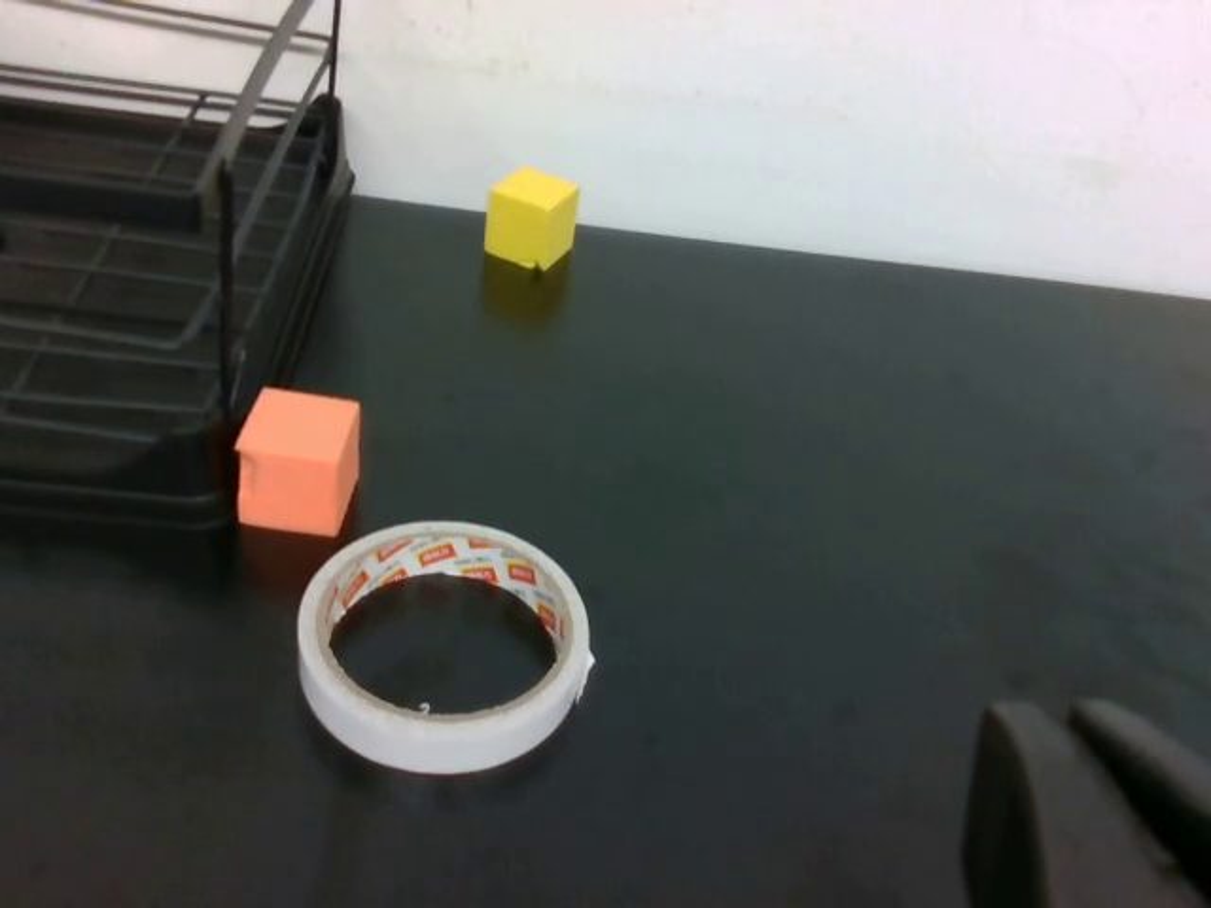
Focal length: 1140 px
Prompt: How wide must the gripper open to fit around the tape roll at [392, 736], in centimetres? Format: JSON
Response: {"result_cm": 9.2}

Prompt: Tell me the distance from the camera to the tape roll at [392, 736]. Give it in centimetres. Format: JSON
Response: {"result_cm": 34.8}

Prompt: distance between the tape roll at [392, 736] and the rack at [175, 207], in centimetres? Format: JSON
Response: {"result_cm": 17.0}

